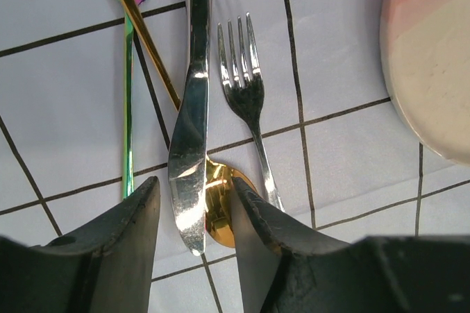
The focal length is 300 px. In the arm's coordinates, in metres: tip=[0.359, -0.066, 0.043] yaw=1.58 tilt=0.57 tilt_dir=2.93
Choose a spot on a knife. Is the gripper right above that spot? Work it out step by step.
Knife: pixel (187, 155)
Where the gripper would land: (193, 179)
Error right in the picture ≈ -0.003 m
Error up in the picture ≈ 0.013 m
Picture right, in the arm's axes = (cos(yaw), sin(yaw)) = (cos(1.58), sin(1.58)) = (-0.009, 1.000)
Picture up, in the arm's axes = (-sin(yaw), cos(yaw)) = (-1.000, -0.009)
Move = error right × picture right + error up × picture up = -0.003 × (-0.009, 1.000) + 0.013 × (-1.000, -0.009) = (-0.013, -0.003) m
Target = tip + move = (0.359, -0.066) + (-0.013, -0.003) = (0.346, -0.069) m
Length of the move = √((-0.013)² + (-0.003)²) = 0.013 m
Lined up (within 0.02 m)? 0.013 < 0.02, so yes
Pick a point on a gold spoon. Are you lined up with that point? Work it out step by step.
Gold spoon: pixel (219, 172)
Where the gripper would land: (193, 179)
Error right in the picture ≈ 0.019 m
Error up in the picture ≈ -0.008 m (measured in the arm's xy plane; from this camera angle, the point appears above the landing spot)
Picture right, in the arm's axes = (cos(yaw), sin(yaw)) = (cos(1.58), sin(1.58)) = (-0.009, 1.000)
Picture up, in the arm's axes = (-sin(yaw), cos(yaw)) = (-1.000, -0.009)
Move = error right × picture right + error up × picture up = 0.019 × (-0.009, 1.000) + (-0.008) × (-1.000, -0.009) = (0.008, 0.019) m
Target = tip + move = (0.359, -0.066) + (0.008, 0.019) = (0.367, -0.047) m
Length of the move = √(0.008² + 0.019²) = 0.021 m
Lined up (within 0.02 m)? 0.021 ≥ 0.02, so no
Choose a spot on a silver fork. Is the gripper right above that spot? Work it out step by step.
Silver fork: pixel (244, 96)
Where the gripper would land: (193, 179)
Error right in the picture ≈ 0.033 m
Error up in the picture ≈ 0.038 m
Picture right, in the arm's axes = (cos(yaw), sin(yaw)) = (cos(1.58), sin(1.58)) = (-0.009, 1.000)
Picture up, in the arm's axes = (-sin(yaw), cos(yaw)) = (-1.000, -0.009)
Move = error right × picture right + error up × picture up = 0.033 × (-0.009, 1.000) + 0.038 × (-1.000, -0.009) = (-0.038, 0.033) m
Target = tip + move = (0.359, -0.066) + (-0.038, 0.033) = (0.321, -0.033) m
Length of the move = √((-0.038)² + 0.033²) = 0.050 m
Lined up (within 0.02 m)? 0.050 ≥ 0.02, so no
